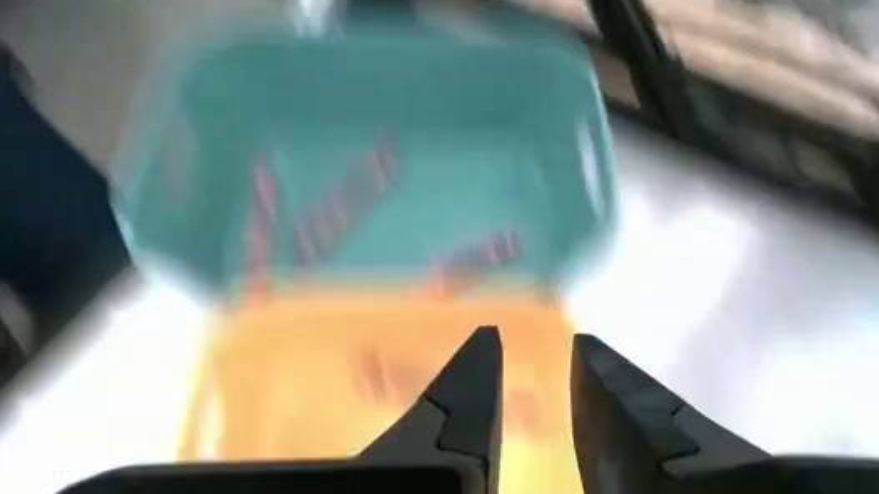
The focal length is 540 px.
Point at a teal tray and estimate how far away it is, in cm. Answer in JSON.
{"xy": [486, 114], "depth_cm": 31.1}
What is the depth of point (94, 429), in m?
0.249
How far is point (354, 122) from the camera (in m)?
0.311
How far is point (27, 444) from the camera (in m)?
0.243
